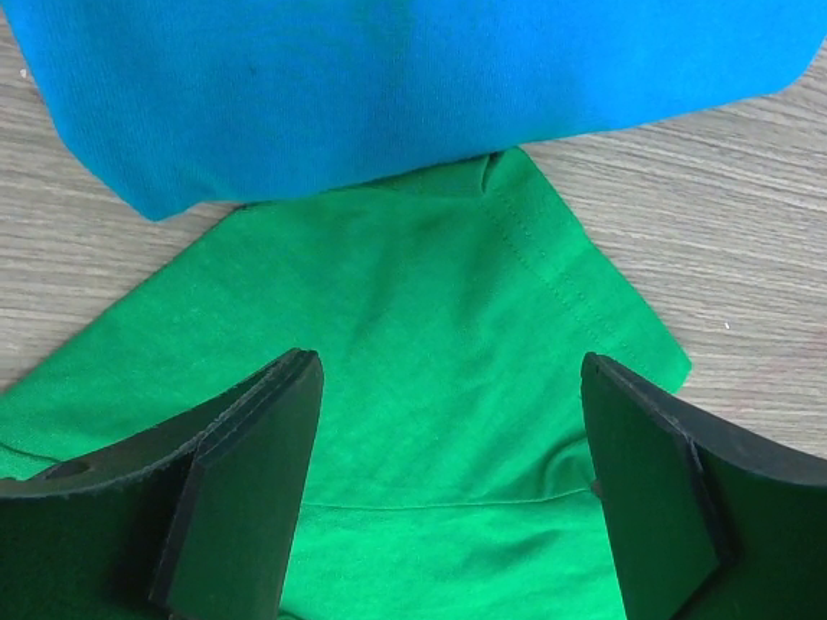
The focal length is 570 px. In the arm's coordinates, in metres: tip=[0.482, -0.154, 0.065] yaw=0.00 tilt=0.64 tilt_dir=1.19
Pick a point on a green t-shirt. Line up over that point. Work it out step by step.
Green t-shirt: pixel (450, 293)
Spot straight below the gripper: (417, 312)
Error right in the image ~ 0.011 m
Error up in the image ~ 0.006 m
Image right, in the arm's axes = (cos(yaw), sin(yaw)) = (cos(0.00), sin(0.00)) = (1.000, 0.000)
Image up, in the arm's axes = (-sin(yaw), cos(yaw)) = (0.000, 1.000)
Move = error right * image right + error up * image up = 0.011 * (1.000, 0.000) + 0.006 * (0.000, 1.000) = (0.011, 0.006) m
Goal = tip + move = (0.482, -0.154) + (0.011, 0.006) = (0.493, -0.148) m
Length of the move = sqrt(0.011**2 + 0.006**2) = 0.013 m
Lined up already (within 0.02 m)? 0.013 < 0.02, so yes
